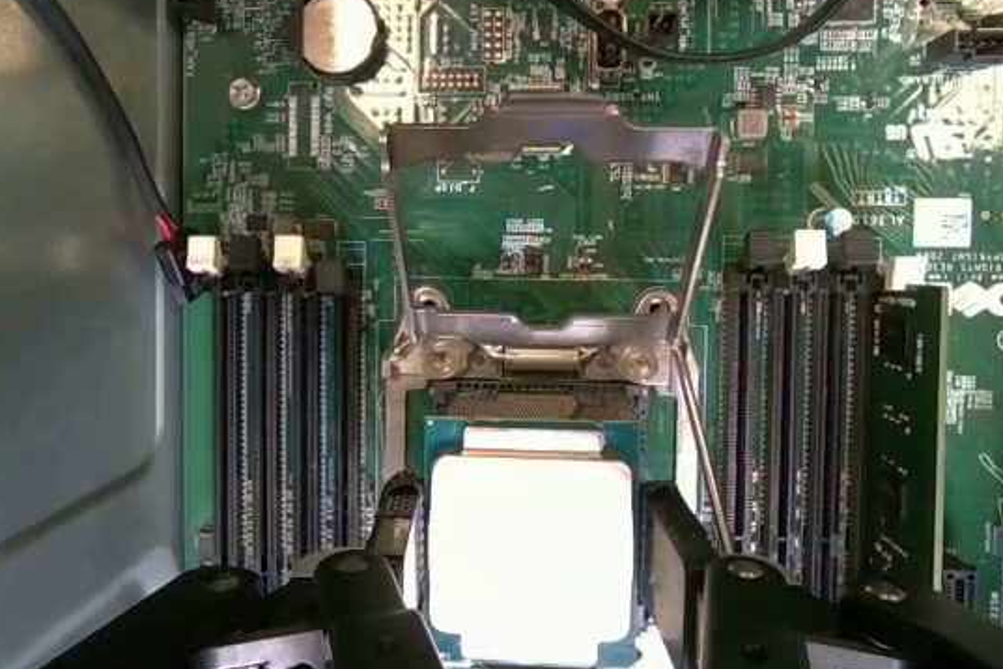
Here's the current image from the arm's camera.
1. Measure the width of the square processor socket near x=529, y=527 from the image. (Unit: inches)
1.5 in
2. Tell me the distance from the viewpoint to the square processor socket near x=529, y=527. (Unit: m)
0.139 m
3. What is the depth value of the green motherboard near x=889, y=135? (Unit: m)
0.172 m
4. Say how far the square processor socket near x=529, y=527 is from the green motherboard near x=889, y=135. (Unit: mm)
124 mm
